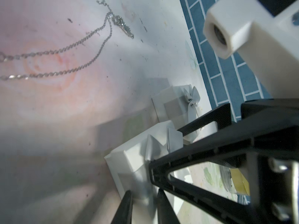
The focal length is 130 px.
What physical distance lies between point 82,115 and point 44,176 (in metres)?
0.044

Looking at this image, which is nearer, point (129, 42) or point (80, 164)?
point (80, 164)

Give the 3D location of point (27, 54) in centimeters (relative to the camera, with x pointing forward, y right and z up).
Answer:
(8.2, -8.0, 3.6)

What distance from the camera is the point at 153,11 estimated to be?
0.249m

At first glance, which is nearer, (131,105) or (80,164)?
(80,164)

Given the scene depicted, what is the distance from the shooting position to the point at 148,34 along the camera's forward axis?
0.212 metres

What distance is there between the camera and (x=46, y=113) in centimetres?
8.1

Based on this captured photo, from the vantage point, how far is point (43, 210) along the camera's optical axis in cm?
6.6

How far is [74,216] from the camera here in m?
0.076

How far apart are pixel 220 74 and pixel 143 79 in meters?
0.385

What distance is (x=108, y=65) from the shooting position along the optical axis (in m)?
0.131

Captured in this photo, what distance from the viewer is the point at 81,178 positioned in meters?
0.085

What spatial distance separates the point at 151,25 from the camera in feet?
0.749

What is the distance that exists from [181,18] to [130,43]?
0.299 metres

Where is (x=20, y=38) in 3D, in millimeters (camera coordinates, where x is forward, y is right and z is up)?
(81, -84, 45)

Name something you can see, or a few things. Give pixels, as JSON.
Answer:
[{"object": "necklace", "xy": [52, 52]}]

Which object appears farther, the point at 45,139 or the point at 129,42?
the point at 129,42

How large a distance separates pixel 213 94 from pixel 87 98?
0.468 metres
